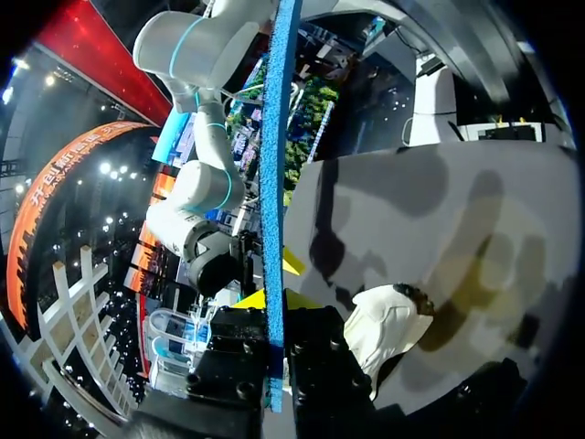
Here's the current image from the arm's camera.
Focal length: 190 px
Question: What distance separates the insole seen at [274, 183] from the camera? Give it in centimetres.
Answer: 6.2 centimetres

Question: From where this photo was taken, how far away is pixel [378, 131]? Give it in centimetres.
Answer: 161.2 centimetres

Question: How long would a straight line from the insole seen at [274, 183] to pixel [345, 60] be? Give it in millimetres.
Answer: 3775 millimetres

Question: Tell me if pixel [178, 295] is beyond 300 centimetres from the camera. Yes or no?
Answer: yes

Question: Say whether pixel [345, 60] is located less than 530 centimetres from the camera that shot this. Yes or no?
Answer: yes

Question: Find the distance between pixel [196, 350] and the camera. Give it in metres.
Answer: 3.720 metres

